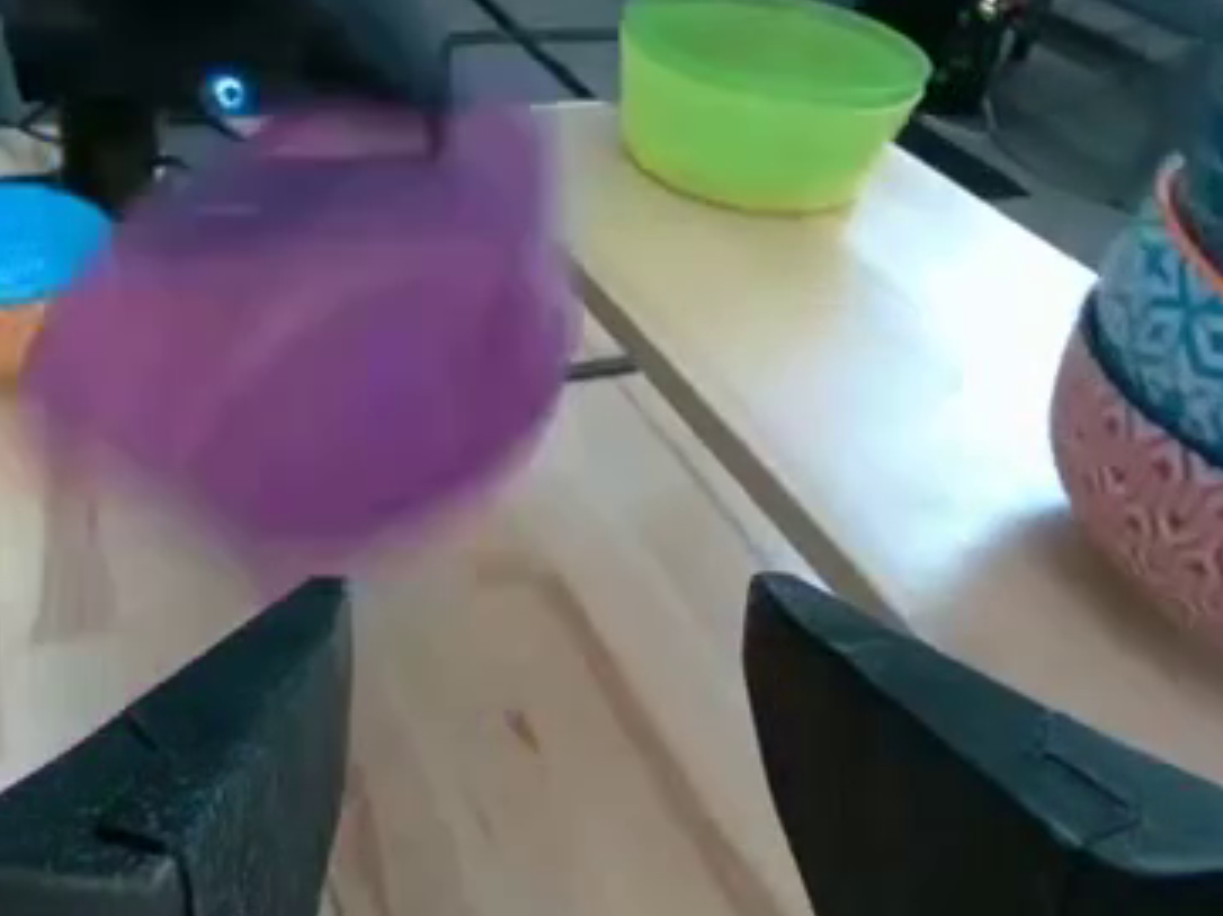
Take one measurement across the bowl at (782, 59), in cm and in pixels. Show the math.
Real size ≈ 10.2 cm
Opposite edges: (622, 66), (894, 134)
Size in the image = √((894 − 622)² + (134 − 66)²) = 280 px
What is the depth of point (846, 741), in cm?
8.6
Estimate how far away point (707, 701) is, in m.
0.42
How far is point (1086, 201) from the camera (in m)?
2.89
